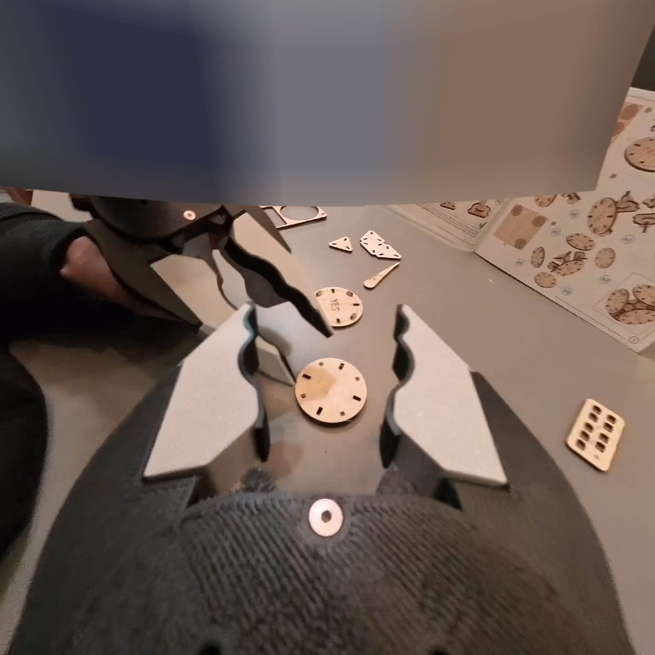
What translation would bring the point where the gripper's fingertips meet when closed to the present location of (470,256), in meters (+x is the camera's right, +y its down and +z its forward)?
(0.175, -0.073, 0.184)

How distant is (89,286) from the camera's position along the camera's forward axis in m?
0.18

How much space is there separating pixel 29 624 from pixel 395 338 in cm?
12.5

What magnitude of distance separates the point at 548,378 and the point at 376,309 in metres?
0.15

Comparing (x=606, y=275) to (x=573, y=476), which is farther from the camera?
(x=606, y=275)

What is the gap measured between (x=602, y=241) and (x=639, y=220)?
0.03 m

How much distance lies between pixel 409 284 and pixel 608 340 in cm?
19.0

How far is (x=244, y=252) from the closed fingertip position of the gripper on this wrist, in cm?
6.6

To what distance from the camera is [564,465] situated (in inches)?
7.22

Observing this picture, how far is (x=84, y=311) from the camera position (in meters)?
0.23

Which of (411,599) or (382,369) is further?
(382,369)

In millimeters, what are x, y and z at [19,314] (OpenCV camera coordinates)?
(-226, -10, 202)

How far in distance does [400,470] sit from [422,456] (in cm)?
1.1

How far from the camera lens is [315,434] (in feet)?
0.61

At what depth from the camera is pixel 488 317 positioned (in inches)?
10.64

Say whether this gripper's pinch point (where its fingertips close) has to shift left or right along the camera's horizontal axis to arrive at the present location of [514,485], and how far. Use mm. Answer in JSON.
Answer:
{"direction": "right", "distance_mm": 40}

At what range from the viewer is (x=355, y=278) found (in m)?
0.30

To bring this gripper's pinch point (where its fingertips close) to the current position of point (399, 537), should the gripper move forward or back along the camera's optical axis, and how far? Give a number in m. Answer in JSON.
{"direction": "back", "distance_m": 0.105}

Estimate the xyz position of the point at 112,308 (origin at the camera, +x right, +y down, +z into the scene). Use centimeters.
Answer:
(-18.9, -1.7, 24.1)

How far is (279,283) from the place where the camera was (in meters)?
0.19

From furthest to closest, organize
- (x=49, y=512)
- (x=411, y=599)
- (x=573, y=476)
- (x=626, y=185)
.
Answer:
(x=626, y=185), (x=573, y=476), (x=49, y=512), (x=411, y=599)

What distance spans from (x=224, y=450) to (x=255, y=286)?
6.44 inches

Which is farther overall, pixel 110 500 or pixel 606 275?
pixel 606 275

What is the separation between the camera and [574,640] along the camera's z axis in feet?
0.12

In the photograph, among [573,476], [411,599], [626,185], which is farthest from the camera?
[626,185]

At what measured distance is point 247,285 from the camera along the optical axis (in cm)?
22.0

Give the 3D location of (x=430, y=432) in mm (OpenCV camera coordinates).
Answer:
(26, 27, 69)
